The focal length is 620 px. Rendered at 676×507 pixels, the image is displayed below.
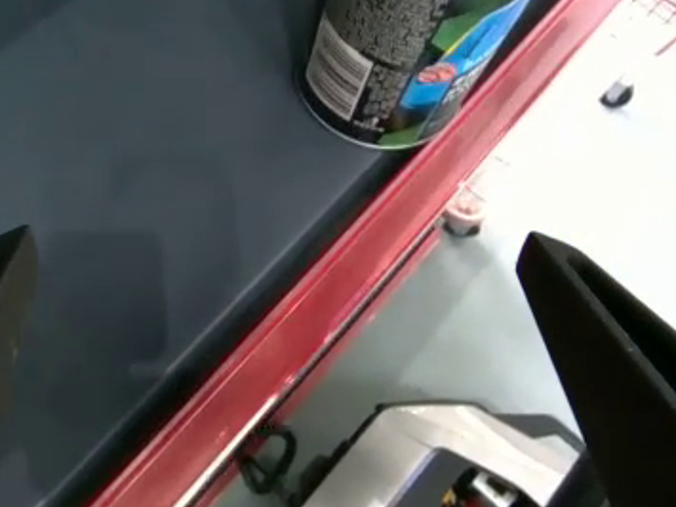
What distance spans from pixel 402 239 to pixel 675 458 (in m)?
0.179

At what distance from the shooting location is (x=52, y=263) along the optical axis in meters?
0.202

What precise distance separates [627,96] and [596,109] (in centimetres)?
8.6

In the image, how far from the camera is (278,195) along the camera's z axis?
0.228 m

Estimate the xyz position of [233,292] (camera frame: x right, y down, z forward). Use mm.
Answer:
(-36, 14, 211)

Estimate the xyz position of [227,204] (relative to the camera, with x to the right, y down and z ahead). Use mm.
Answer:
(-40, -17, 223)

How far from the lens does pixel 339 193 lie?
0.768 feet

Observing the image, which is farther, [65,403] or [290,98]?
[290,98]

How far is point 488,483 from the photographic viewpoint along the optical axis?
1.029 metres

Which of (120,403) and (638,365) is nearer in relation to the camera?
(638,365)

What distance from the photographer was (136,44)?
0.792 feet

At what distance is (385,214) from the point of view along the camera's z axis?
0.246 metres

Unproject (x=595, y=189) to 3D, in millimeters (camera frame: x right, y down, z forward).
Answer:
(550, -136, 1477)

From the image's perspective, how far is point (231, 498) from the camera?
1.022 metres

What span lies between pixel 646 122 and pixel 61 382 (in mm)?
1620

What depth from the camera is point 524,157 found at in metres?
1.456

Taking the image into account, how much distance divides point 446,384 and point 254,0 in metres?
1.087

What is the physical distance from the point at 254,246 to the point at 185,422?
0.064 meters

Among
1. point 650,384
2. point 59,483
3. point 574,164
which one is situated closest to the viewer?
point 650,384

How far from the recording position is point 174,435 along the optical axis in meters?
0.192

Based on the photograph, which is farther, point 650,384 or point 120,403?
point 120,403

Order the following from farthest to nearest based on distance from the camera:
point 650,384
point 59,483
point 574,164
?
point 574,164 > point 59,483 > point 650,384

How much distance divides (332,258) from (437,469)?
83.7 cm
